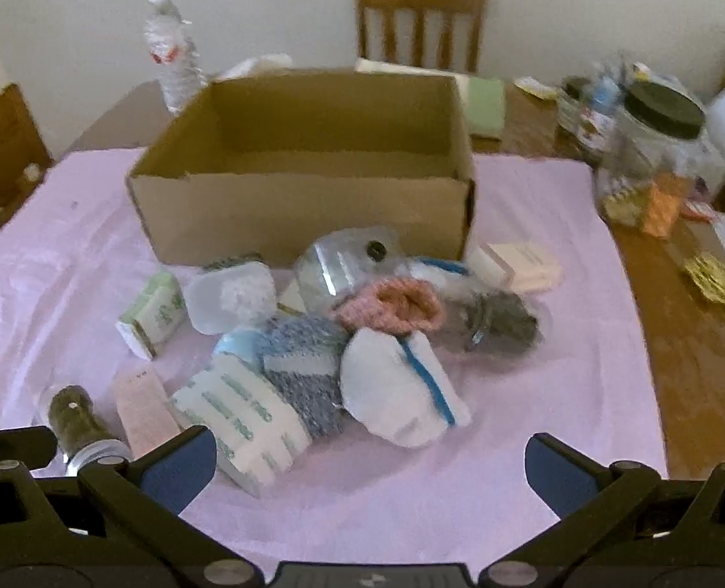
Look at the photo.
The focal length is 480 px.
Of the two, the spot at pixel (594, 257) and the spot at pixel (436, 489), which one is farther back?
the spot at pixel (594, 257)
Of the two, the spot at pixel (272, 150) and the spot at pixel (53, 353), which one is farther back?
the spot at pixel (272, 150)
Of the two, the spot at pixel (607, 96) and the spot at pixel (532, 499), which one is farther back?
the spot at pixel (607, 96)
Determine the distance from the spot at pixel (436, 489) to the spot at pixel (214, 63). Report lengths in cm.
approx. 161.0 cm
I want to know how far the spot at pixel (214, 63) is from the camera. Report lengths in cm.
approx. 147.6 cm
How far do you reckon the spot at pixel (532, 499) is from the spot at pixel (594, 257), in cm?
approx. 25.9 cm
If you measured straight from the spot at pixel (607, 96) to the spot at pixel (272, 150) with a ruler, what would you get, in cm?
approx. 41.9 cm
